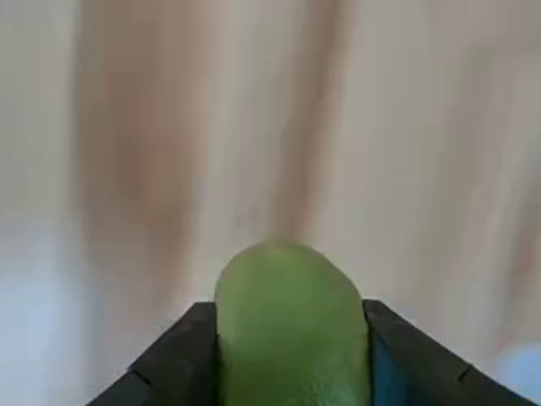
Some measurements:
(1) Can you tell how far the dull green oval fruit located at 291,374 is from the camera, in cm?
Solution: The dull green oval fruit located at 291,374 sits about 8.3 cm away.
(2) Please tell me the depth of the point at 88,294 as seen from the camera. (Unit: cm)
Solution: I'd say 16.5 cm.
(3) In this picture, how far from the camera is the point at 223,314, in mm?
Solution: 91 mm, roughly.
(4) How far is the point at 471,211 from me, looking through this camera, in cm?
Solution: Roughly 20.1 cm.
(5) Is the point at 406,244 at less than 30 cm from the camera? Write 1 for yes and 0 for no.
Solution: 1
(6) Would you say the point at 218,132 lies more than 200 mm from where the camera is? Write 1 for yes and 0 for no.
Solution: 0
